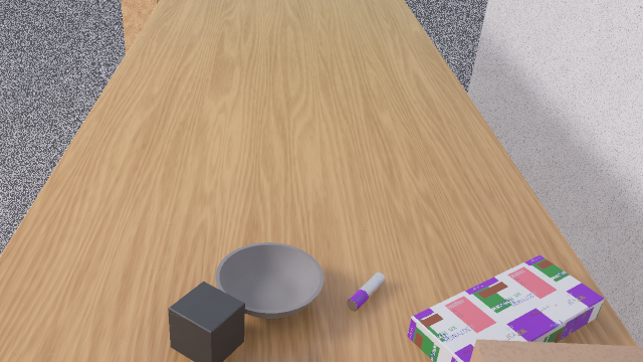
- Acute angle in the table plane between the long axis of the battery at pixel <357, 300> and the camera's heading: 32 deg
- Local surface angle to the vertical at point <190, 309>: 90 deg
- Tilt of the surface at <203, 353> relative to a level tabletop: 90 deg
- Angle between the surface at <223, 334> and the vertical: 0 deg
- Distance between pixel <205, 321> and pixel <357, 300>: 127 millimeters
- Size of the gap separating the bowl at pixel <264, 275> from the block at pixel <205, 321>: 7 millimeters
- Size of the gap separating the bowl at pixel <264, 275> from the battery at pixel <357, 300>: 25 millimeters
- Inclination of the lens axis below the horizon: 31 deg
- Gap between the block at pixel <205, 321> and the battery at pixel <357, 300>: 88 millimeters
